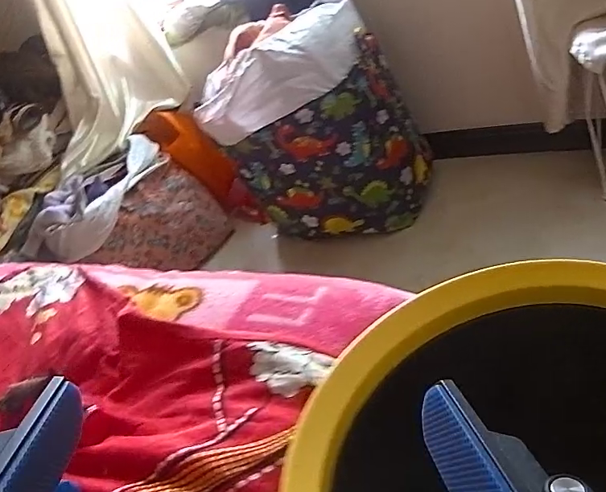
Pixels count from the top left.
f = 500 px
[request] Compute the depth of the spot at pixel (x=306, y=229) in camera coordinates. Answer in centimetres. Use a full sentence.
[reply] The distance between the lens and the spot at pixel (x=306, y=229) is 142.4 cm.
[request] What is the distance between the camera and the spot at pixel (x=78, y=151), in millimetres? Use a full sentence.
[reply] The range from the camera to the spot at pixel (x=78, y=151) is 1694 mm.
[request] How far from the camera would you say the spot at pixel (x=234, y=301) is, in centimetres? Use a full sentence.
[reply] The spot at pixel (x=234, y=301) lies at roughly 45.2 cm from the camera.
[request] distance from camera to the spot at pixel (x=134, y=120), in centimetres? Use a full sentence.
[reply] In camera coordinates, the spot at pixel (x=134, y=120) has a depth of 169.4 cm.
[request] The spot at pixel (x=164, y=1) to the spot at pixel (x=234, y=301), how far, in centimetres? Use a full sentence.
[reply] As the crow flies, the spot at pixel (x=164, y=1) to the spot at pixel (x=234, y=301) is 181.5 cm.
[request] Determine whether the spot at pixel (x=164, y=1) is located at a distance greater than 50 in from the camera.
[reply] Yep
